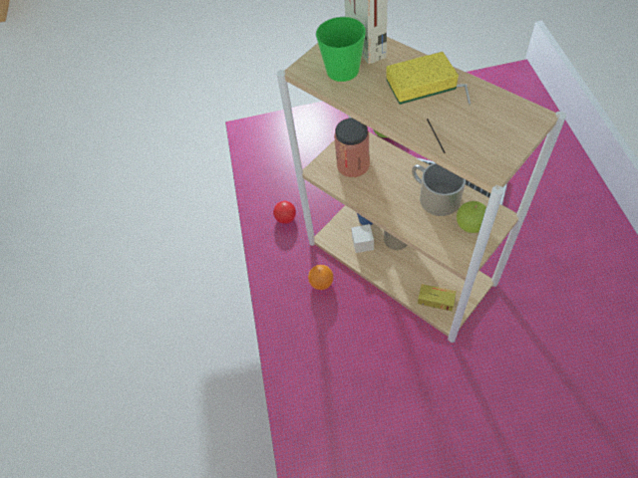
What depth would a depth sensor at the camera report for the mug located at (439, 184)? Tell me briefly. Roughly 4.0 feet.
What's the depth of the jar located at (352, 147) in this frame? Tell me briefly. Estimated at 3.8 feet.
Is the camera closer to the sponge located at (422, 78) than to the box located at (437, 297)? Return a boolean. true
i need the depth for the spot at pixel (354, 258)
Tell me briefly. Looks like 4.9 feet.
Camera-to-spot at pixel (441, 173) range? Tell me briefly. Depth: 3.9 feet.
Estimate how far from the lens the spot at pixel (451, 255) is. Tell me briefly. About 3.7 feet from the camera.
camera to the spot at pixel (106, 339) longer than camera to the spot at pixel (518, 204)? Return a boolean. true
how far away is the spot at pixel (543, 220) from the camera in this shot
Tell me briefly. Roughly 5.0 feet.
